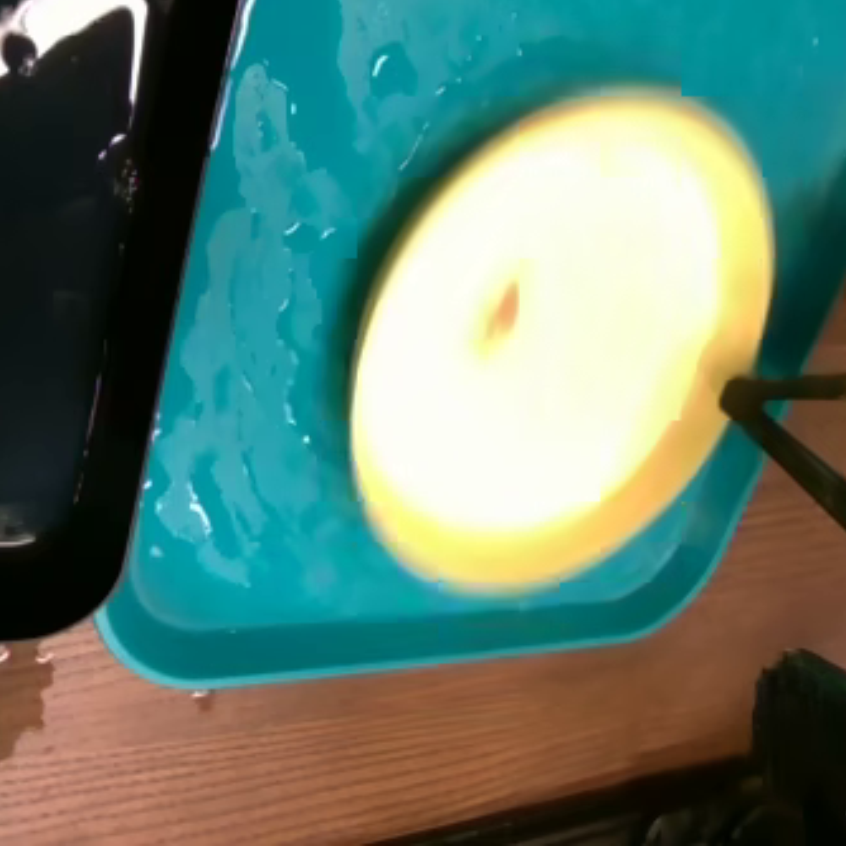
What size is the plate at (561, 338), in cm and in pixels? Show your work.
Real size ≈ 19.4 cm
Edges: (446, 583), (665, 98)
Size in pixels = √((665 - 446)² + (583 - 98)²) = 532 px
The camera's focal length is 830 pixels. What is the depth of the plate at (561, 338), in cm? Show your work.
Depth = focal length · real size / size in pixels = 830 · 19.4 / 532 = 30.3 cm
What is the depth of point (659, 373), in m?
0.338
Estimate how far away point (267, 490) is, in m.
0.284
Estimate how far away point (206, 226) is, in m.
0.238
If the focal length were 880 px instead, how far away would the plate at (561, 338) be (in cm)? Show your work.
Depth = focal length · real size / size in pixels = 880 · 19.4 / 532 = 32.1 cm
